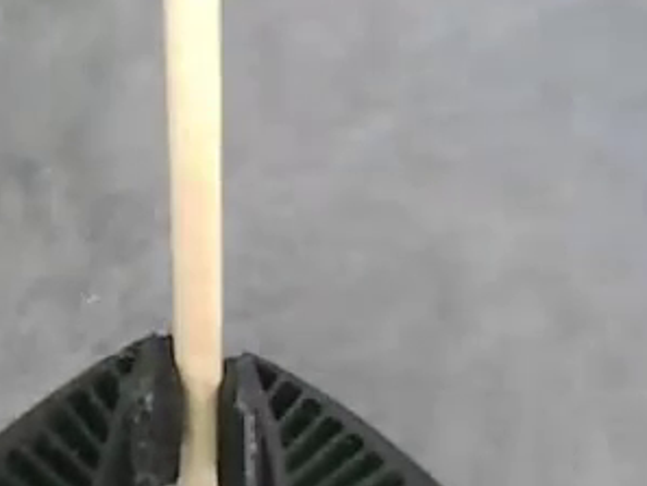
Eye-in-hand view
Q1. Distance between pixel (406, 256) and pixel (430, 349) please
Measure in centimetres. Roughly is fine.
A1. 3

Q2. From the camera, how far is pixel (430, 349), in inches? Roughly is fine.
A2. 11

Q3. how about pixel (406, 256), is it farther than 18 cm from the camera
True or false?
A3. True

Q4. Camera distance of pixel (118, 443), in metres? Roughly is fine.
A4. 0.11

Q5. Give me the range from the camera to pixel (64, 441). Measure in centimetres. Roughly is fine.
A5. 11

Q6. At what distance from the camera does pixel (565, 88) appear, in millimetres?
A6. 277

